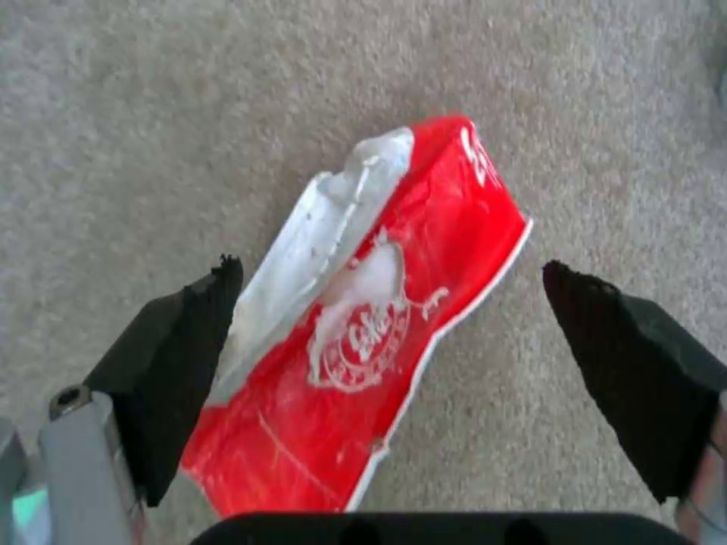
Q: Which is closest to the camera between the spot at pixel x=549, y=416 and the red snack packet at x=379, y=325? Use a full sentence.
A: Weighing the spot at pixel x=549, y=416 against the red snack packet at x=379, y=325 for camera distance, the nearer is the red snack packet at x=379, y=325.
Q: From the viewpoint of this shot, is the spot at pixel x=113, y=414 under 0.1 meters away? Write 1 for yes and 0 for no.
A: 1
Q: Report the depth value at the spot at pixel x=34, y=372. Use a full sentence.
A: Seen from the camera, the spot at pixel x=34, y=372 lies at a depth of 0.155 meters.
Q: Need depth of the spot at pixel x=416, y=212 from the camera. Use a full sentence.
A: From the viewpoint of this photo, the spot at pixel x=416, y=212 is 0.149 meters away.
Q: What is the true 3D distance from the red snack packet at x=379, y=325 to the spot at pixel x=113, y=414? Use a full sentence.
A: The real-world distance between the red snack packet at x=379, y=325 and the spot at pixel x=113, y=414 is approximately 0.095 meters.
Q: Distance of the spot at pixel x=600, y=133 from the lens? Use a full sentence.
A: The picture puts the spot at pixel x=600, y=133 at a depth of 0.215 meters.
